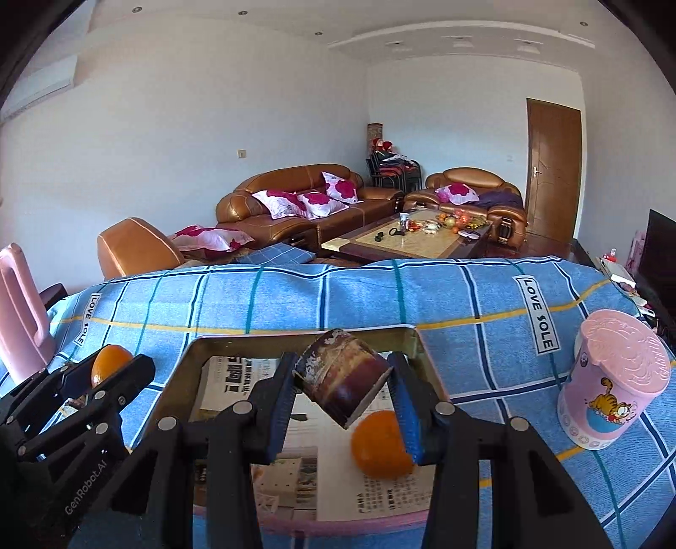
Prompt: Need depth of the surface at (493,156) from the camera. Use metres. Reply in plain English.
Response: I'd say 2.97 m.

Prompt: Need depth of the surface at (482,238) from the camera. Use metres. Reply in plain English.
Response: I'd say 1.58 m.

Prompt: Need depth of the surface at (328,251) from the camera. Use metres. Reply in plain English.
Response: I'd say 1.50 m.

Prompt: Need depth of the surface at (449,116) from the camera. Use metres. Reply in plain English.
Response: I'd say 3.05 m.

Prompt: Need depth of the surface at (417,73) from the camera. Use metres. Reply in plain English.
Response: I'd say 2.94 m.

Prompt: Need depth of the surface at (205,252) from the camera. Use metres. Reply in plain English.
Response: I'd say 1.25 m.

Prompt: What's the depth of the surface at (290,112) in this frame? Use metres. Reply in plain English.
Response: 2.57 m, roughly.

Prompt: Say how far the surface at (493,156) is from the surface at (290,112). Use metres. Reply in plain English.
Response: Roughly 2.89 m in a straight line.

